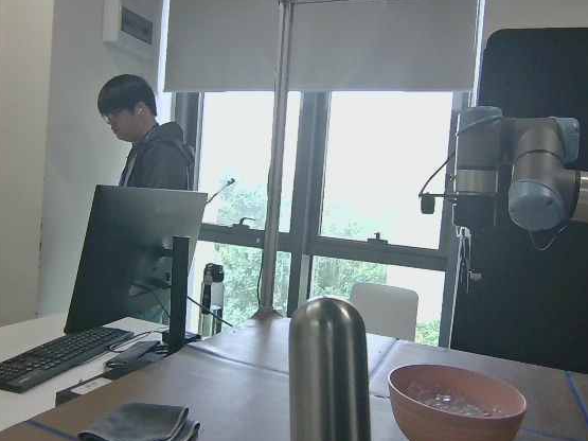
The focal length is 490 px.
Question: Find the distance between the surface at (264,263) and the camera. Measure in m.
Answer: around 1.423 meters

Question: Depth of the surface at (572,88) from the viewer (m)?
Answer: around 2.017 meters

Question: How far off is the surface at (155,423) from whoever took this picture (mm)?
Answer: around 710 millimeters

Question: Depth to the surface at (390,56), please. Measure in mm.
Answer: around 2388 millimeters

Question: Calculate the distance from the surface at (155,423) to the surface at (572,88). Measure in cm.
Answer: around 205.6 centimeters

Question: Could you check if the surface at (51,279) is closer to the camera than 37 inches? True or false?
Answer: false

